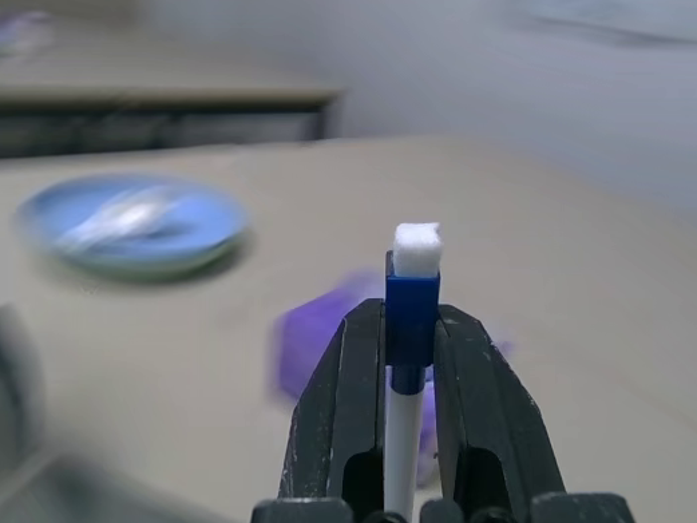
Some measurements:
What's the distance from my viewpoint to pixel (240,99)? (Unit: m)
1.330 m
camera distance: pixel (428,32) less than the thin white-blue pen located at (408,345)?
no
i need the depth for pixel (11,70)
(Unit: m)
1.108 m
